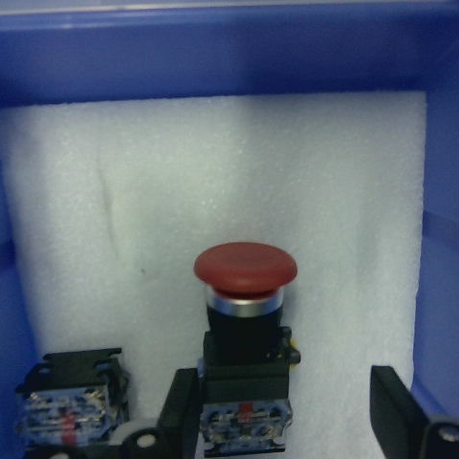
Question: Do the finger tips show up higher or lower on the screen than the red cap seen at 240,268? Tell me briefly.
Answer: The finger tips are lower in the 2D image.

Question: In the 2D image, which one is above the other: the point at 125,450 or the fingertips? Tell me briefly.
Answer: The fingertips appear above the point at 125,450 in the 2D image.

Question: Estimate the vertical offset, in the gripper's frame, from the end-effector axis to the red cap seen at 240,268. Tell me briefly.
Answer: Go 0.042 m up.

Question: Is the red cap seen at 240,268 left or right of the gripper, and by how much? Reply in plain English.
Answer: 0.015 m to the left to line up with the red cap seen at 240,268.

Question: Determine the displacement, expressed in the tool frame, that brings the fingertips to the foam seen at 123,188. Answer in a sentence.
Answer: Go 0.064 m to the left, 0.072 m up and 0.031 m forward.

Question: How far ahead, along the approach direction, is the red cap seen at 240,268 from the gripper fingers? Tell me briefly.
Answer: Around 0.012 m forward.

